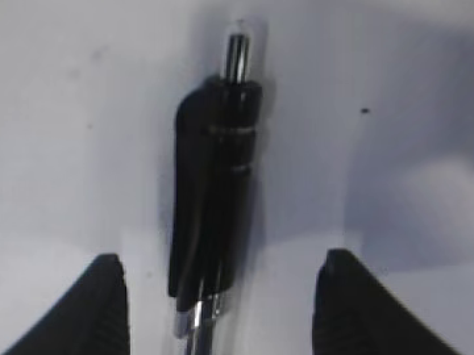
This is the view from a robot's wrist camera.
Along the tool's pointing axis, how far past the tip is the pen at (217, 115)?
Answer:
0.4 in
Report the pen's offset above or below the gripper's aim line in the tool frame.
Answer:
up by 1.1 in
